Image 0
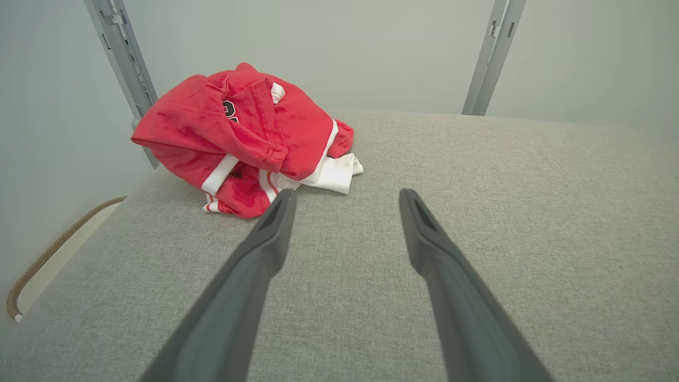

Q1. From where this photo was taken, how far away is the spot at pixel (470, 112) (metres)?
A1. 0.790

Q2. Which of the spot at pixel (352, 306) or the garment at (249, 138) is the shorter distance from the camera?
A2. spot at pixel (352, 306)

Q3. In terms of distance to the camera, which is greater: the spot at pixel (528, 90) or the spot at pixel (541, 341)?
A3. spot at pixel (528, 90)

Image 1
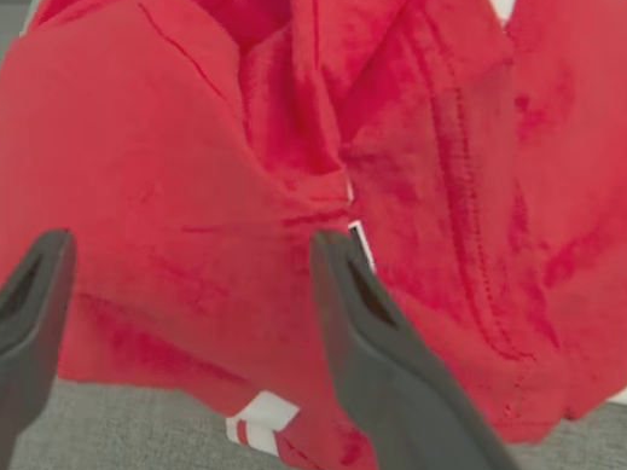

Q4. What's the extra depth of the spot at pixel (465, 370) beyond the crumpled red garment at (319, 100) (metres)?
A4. 0.024

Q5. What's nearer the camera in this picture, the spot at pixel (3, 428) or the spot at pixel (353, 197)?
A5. spot at pixel (3, 428)

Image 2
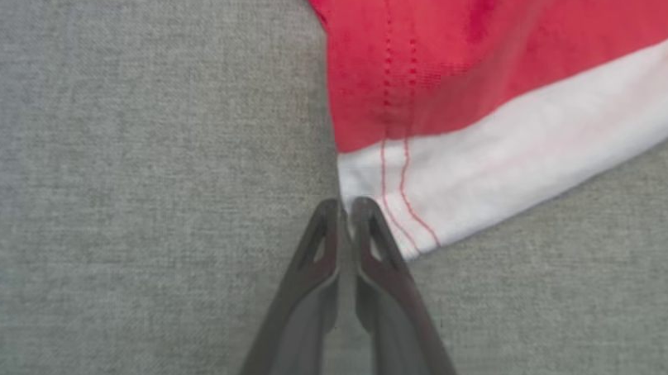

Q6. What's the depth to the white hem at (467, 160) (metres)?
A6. 0.113

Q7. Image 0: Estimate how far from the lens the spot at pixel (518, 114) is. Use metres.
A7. 0.777

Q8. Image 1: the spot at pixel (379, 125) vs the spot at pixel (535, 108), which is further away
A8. spot at pixel (535, 108)

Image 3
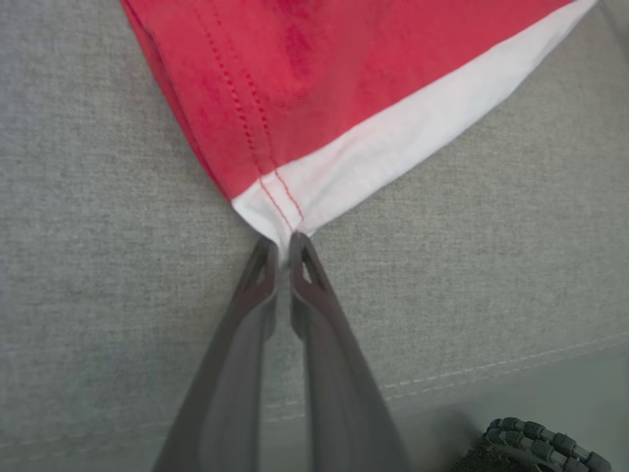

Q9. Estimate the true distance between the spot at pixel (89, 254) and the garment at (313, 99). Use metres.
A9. 0.083

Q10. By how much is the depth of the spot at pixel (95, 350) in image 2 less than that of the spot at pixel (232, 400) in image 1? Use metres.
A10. 0.081

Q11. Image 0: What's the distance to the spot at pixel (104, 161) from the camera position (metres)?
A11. 0.617

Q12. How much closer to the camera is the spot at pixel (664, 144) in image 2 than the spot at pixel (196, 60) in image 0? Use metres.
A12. 0.625

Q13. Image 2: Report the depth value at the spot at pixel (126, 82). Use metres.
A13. 0.113

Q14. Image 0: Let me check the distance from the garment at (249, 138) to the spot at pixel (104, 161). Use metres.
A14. 0.612

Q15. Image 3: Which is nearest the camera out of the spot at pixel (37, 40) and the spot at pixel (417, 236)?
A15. spot at pixel (37, 40)

